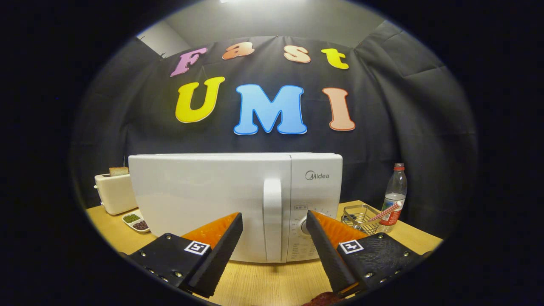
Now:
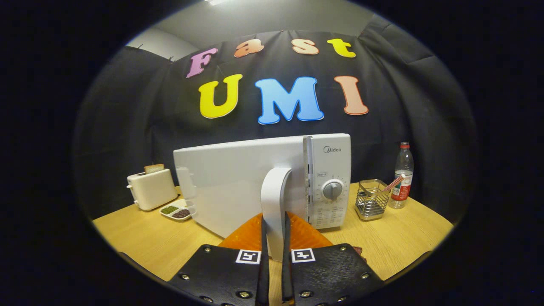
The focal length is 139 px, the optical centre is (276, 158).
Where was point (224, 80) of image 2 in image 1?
[205, 82]
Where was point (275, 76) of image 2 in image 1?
[260, 82]
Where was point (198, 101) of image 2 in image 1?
[175, 103]
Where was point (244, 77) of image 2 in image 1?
[226, 81]
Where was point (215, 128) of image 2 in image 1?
[188, 133]
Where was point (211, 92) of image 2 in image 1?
[189, 93]
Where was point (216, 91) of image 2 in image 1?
[194, 93]
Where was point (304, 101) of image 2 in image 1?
[287, 112]
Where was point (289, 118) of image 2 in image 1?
[268, 130]
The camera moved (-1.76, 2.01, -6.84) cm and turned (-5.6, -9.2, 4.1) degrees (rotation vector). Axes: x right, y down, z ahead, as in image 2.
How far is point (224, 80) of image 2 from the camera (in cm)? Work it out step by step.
In image 1: (205, 82)
Lens distortion: too large to triangulate
Depth by eye: about 67.8 cm
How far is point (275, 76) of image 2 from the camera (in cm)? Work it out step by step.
In image 1: (260, 82)
Lens distortion: too large to triangulate
Depth by eye: about 64.0 cm
